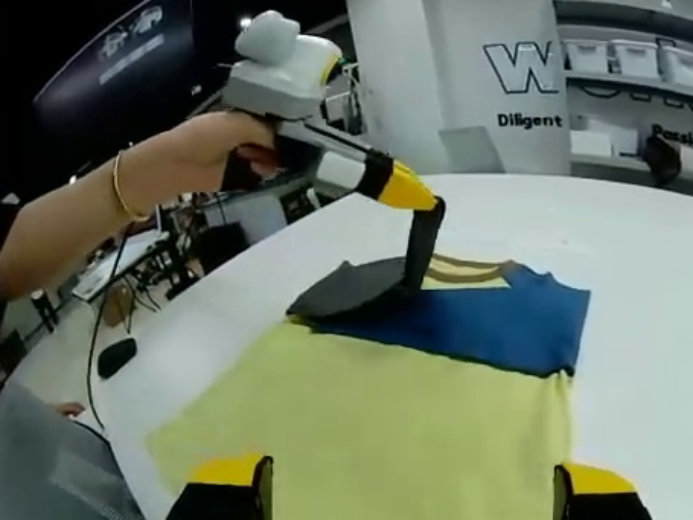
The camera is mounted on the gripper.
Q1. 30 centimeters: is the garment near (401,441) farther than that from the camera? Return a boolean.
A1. False

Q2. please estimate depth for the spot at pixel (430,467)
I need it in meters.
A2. 0.176 meters.

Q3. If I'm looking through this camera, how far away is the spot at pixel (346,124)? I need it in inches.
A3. 104.1 inches.

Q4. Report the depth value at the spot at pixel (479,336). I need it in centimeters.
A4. 27.9 centimeters.

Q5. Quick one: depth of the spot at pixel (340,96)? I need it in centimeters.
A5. 340.9 centimeters.

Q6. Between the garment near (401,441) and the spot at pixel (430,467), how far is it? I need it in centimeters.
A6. 3.2 centimeters.

